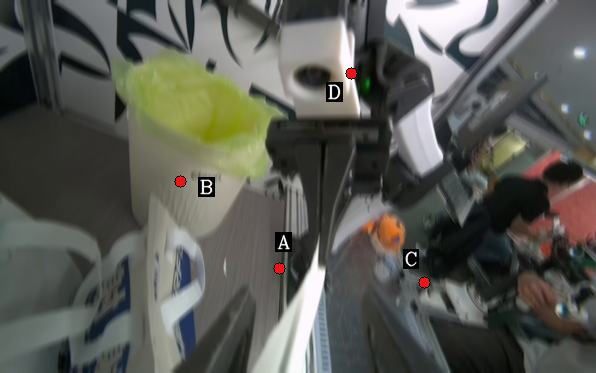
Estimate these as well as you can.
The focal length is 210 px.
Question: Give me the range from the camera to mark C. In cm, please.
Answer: The depth at mark C is 84.7cm.

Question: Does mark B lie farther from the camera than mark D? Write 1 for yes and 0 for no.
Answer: 1

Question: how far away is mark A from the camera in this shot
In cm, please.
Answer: From the lens, mark A is about 58.8cm away.

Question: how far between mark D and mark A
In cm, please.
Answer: Measured point to point, mark D and mark A are 55.7cm apart.

